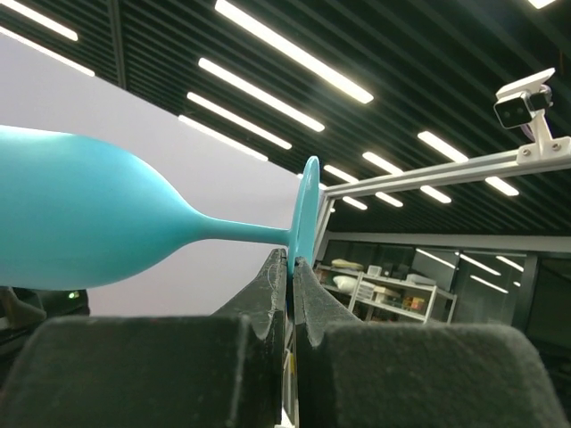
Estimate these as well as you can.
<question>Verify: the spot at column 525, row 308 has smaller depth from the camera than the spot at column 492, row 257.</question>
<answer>yes</answer>
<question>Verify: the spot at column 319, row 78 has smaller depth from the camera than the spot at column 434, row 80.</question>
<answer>no</answer>
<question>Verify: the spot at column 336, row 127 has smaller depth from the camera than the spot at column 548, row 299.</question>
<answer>yes</answer>
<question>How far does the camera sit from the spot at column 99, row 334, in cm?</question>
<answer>3</answer>
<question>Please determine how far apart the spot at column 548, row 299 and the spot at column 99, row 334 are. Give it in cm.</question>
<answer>425</answer>
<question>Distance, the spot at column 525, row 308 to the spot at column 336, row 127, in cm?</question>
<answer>257</answer>
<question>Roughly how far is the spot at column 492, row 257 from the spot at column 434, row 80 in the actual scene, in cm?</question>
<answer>276</answer>
